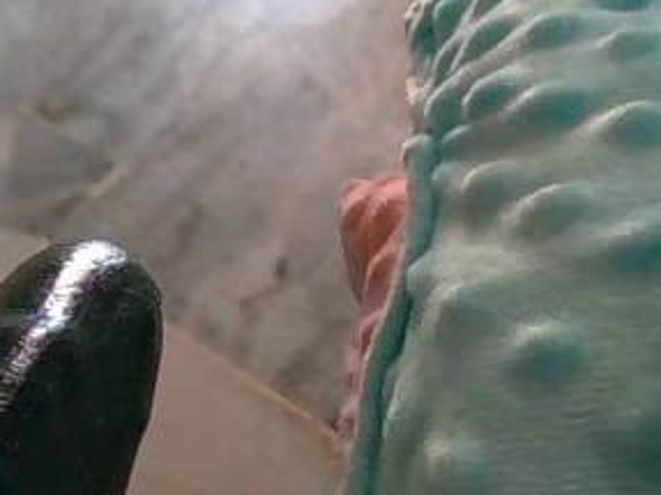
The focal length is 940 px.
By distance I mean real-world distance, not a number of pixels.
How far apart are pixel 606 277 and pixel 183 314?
22.74 inches

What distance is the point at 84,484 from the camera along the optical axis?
0.268ft

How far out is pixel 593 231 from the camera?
12.8 cm

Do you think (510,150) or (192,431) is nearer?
(510,150)

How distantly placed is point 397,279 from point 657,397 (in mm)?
66

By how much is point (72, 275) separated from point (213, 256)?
0.632 metres

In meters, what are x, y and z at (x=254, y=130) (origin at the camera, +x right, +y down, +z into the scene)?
(-0.065, -0.102, 0.819)

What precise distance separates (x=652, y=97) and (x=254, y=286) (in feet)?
1.855

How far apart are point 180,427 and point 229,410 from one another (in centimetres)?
3.3

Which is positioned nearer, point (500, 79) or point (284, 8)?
point (500, 79)

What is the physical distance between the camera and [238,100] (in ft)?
2.761

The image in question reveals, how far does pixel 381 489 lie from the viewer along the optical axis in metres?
0.141

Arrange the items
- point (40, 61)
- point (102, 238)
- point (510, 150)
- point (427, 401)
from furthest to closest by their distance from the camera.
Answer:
point (40, 61) > point (102, 238) > point (510, 150) > point (427, 401)

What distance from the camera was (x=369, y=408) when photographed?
162 mm

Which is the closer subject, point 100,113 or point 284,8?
point 100,113

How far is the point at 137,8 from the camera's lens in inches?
35.83

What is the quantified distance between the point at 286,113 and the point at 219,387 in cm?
29.4

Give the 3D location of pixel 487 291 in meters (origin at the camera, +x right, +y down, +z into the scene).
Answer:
(0.023, 0.006, 0.133)

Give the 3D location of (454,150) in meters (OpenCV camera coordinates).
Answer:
(0.023, -0.018, 0.172)

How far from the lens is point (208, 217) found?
0.745m

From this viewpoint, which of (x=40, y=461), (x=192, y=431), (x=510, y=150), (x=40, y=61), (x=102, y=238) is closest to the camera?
(x=40, y=461)

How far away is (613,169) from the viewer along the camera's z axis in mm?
139

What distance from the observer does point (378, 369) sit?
16.4 cm
